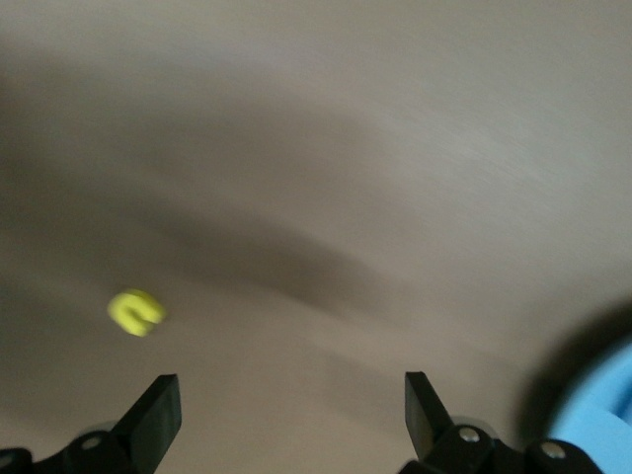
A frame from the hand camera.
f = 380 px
Query: How far is the blue plate at [602, 416] away from the yellow letter at [136, 312], in inches?
Result: It's about 11.2 inches.
Query: What's the actual width across the yellow letter, in inches?
Result: My estimate is 1.1 inches.
